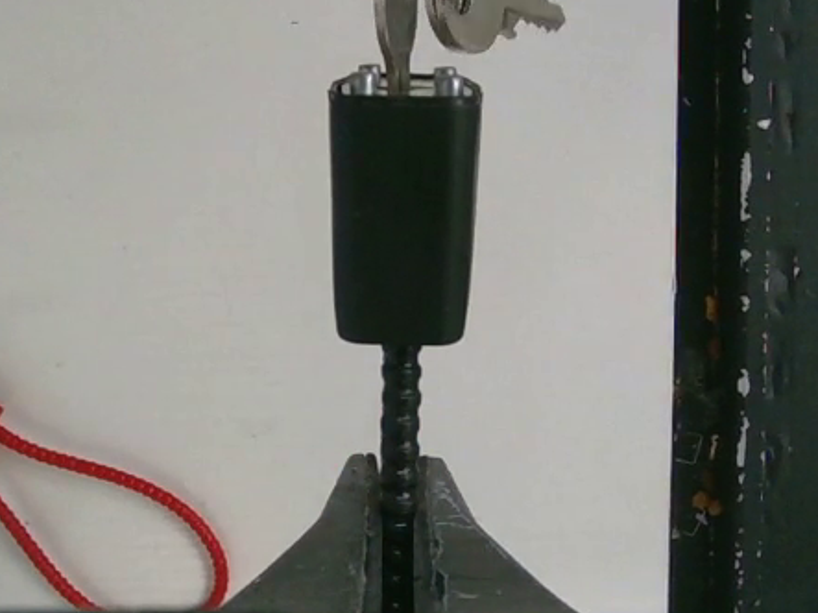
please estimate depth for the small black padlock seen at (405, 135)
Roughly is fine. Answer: about 9 cm
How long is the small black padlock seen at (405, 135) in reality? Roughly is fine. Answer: about 3 cm
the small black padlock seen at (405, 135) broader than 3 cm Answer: no
